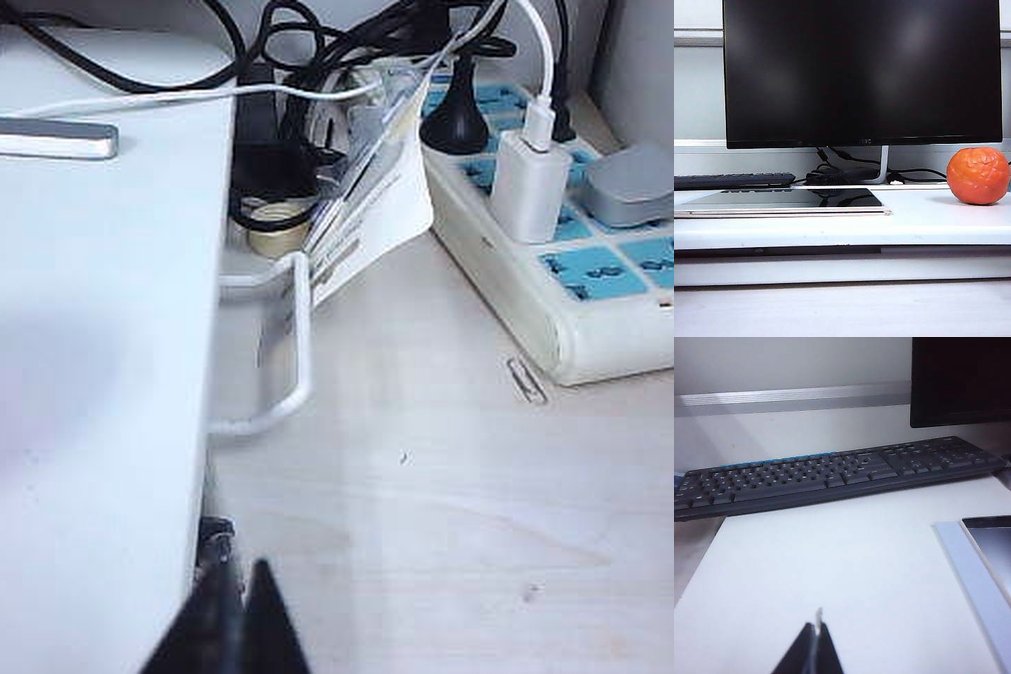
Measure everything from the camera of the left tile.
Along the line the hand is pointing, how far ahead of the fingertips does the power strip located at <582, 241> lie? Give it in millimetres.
286
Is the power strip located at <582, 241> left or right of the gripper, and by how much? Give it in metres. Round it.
0.12 right
